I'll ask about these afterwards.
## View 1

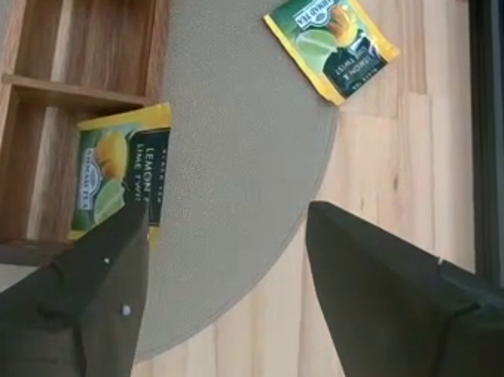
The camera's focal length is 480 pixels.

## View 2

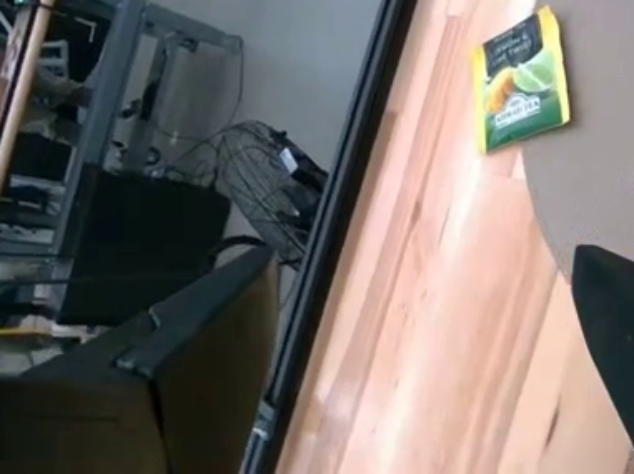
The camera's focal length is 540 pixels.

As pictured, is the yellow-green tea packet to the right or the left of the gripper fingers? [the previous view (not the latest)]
Left
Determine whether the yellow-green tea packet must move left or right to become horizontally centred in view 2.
Left
